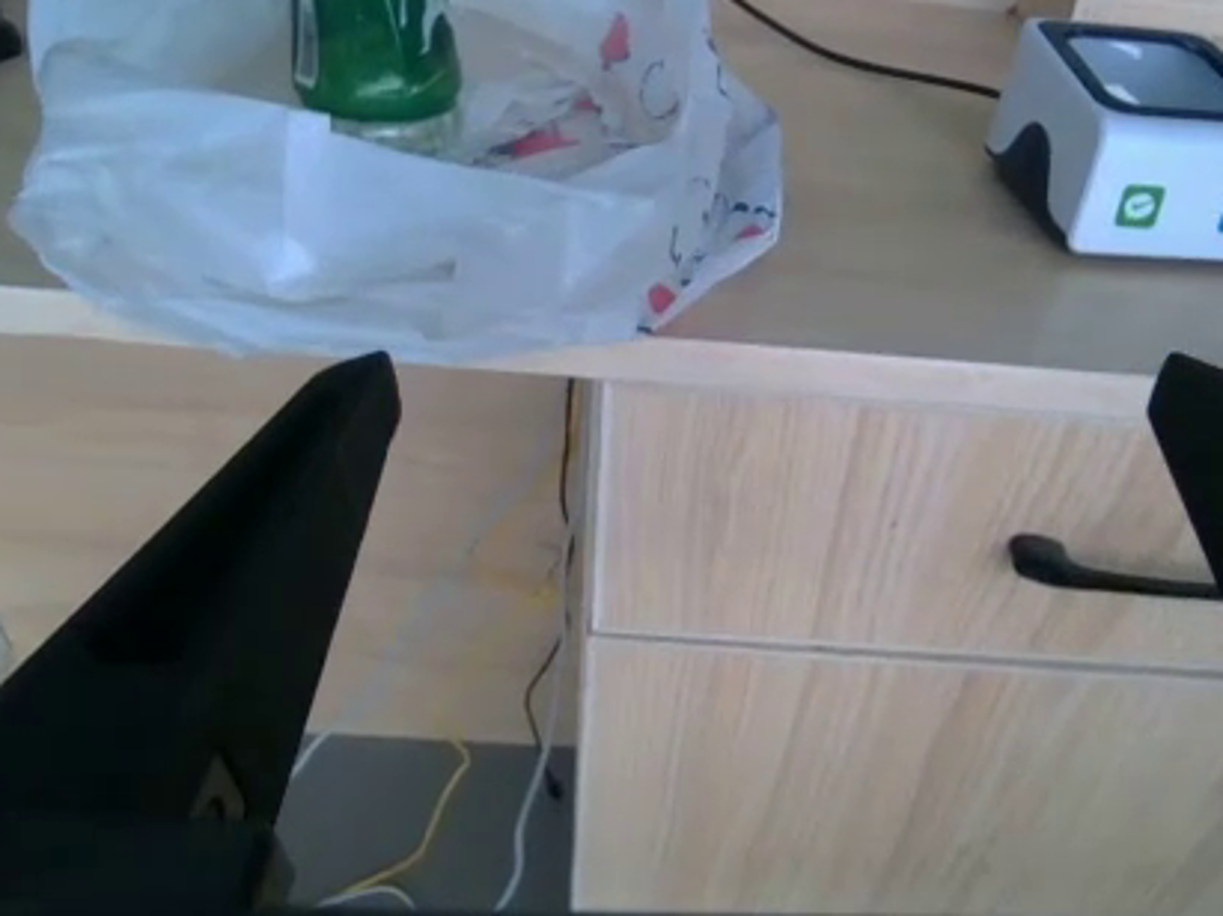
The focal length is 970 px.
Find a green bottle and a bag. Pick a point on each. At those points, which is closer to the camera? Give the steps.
Green bottle: pixel (376, 60), depth ~ 37.1 cm
Bag: pixel (554, 221), depth ~ 22.5 cm
Depths: 22.5 < 37.1
Answer: bag
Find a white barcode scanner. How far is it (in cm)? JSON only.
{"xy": [1150, 153], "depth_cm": 34.8}
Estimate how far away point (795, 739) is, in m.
0.42
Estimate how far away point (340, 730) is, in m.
1.15
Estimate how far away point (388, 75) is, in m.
0.38
